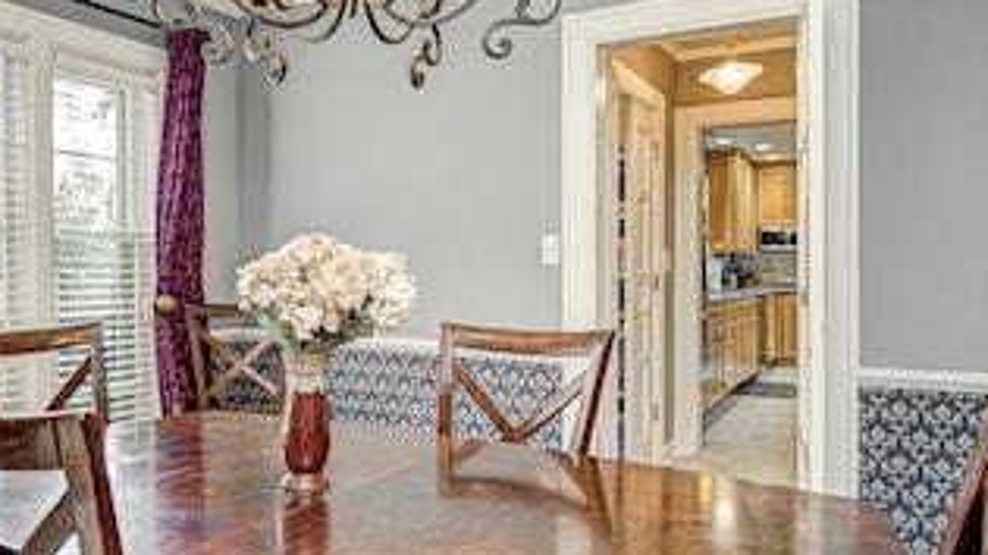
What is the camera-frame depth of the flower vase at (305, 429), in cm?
154.2
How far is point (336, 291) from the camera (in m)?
1.50
